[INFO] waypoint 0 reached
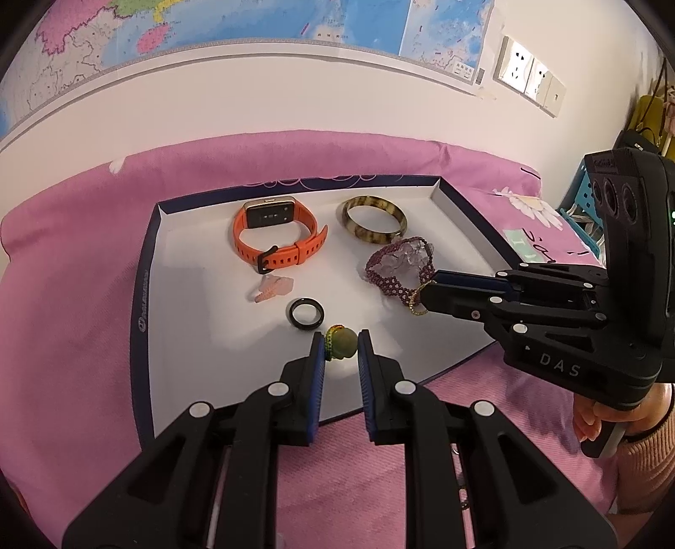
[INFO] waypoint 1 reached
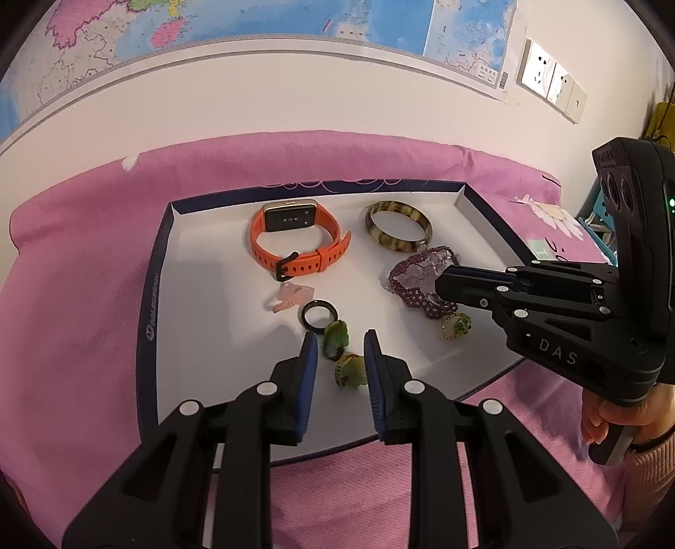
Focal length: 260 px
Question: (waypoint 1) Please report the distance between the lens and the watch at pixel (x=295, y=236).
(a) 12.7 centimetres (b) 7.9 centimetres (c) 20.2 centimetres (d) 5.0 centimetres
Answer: c

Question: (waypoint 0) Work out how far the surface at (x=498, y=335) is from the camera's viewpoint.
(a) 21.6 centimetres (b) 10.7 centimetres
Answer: b

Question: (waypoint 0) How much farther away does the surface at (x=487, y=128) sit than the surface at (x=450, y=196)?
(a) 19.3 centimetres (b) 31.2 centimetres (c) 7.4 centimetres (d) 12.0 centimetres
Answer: c

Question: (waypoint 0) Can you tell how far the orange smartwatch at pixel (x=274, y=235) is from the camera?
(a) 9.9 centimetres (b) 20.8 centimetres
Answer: b

